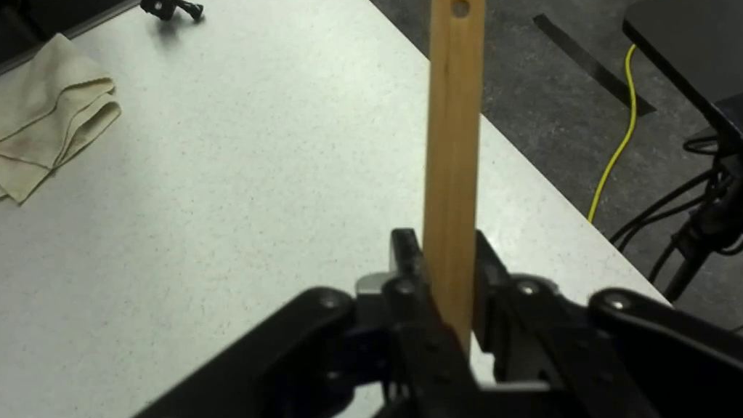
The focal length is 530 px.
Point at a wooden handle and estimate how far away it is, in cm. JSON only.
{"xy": [457, 0], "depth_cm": 14.0}
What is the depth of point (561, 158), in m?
1.40
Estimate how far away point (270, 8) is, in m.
0.56
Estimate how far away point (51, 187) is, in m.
0.49
